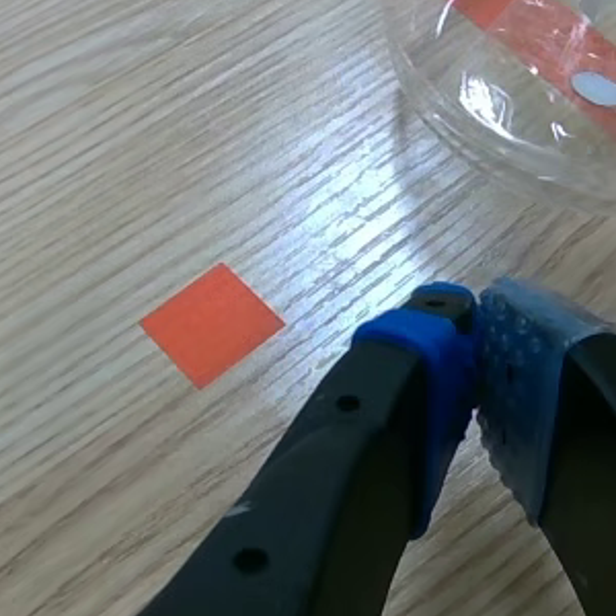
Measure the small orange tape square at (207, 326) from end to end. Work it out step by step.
Physical size ≈ 2.0 cm
Opposite edges: (170, 357), (252, 291)
Apparent size = √((252 - 170)² + (357 - 291)²) = 105 px
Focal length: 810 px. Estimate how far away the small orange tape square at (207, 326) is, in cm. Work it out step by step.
Depth = focal length × physical size / apparent size = 810 × 2.0 / 105 = 15.4 cm
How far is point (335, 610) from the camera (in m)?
0.07
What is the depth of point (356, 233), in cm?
16.3
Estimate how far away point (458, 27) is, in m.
0.19
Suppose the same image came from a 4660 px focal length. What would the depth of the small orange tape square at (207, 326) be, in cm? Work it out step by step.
Depth = focal length × physical size / apparent size = 4660 × 2.0 / 105 = 88.8 cm
